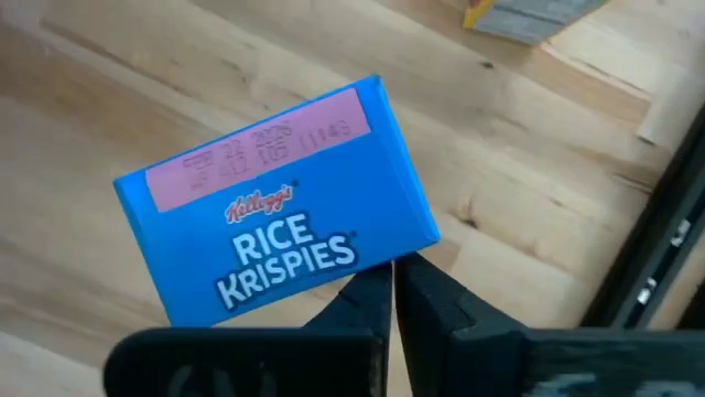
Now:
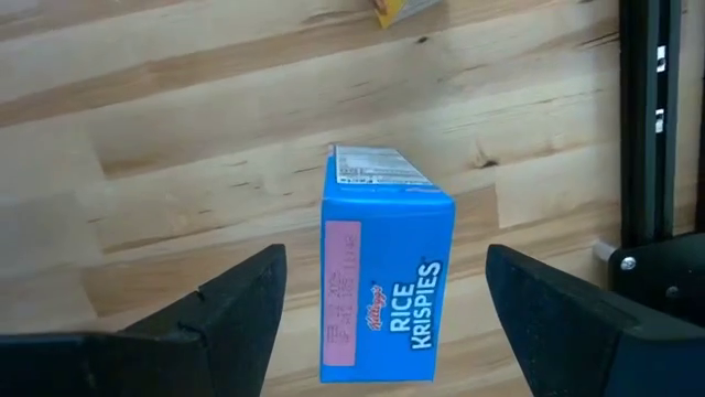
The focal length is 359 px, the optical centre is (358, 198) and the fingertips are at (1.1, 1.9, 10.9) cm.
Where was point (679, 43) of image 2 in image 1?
[699, 236]
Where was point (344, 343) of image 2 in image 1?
[192, 184]
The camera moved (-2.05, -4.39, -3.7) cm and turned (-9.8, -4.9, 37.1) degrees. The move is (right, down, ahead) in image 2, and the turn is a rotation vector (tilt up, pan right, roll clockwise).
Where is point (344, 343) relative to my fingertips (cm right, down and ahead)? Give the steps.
In image 1: (192, 184)
Lens distortion: small
Without the rotation = (192, 184) rotated by (9.8, 4.9, -37.1) degrees = (232, 218)
Parallax in y = 218 - 343 = -125 px
Pixels from centre = 218 - 198 = 20 px
Depth = (focal length * move down - pixels from centre * move ahead) / parallax = (359 * (-4.39) - 20 * (-3.7)) / (-125) = (-1576.01 - (-74)) / (-125) = -1502.01 / (-125) = 12.0 cm
Right of the camera = (x - centre x) * depth / focal length = (344 - 358) * 12.0 / 359 = -0.5 cm
Down from the camera = (y - centre y) * depth / focal length = (343 - 198) * 12.0 / 359 = 4.8 cm
Offset = (right, down, depth) - fingertips = (-0.5, 4.8, 12.0) - (1.1, 1.9, 10.9) = (-1.6, 2.9, 1.1) cm
Between the fingers? no
